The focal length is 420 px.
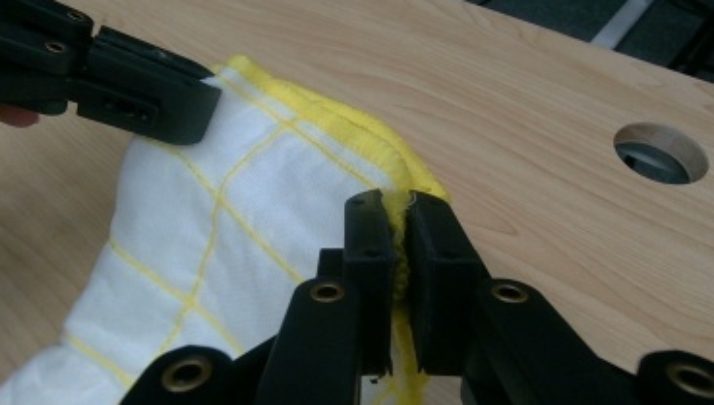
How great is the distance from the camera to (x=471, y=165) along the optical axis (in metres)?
0.246

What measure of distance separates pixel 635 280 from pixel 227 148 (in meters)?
0.193

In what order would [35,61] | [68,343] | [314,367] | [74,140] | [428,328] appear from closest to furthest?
1. [314,367]
2. [428,328]
3. [35,61]
4. [68,343]
5. [74,140]

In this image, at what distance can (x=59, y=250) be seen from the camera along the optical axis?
0.217 metres

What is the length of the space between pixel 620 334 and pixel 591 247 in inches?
1.75

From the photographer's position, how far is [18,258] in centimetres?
21.4

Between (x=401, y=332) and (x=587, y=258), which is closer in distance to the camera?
(x=401, y=332)

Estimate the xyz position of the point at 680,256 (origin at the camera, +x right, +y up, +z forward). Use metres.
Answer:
(0.158, -0.027, 0.206)

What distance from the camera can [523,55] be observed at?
309mm

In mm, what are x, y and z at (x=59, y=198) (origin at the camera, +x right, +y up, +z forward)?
(-172, 2, 238)

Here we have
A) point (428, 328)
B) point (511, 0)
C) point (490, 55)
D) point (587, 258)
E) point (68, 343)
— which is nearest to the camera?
point (428, 328)

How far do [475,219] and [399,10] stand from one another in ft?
0.700

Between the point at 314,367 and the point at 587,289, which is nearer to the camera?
the point at 314,367

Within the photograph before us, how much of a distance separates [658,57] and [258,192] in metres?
1.580

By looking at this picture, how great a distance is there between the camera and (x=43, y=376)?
6.77 inches

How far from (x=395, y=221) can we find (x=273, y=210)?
0.035 m

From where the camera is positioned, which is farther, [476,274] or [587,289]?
[587,289]

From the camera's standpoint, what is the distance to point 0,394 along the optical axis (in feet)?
0.558

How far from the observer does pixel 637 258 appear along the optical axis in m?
0.206

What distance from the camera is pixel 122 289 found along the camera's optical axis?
0.541ft

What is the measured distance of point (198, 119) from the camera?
133 mm

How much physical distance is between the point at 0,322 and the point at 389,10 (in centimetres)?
33.1

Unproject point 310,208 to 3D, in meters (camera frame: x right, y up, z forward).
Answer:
(-0.011, -0.001, 0.104)
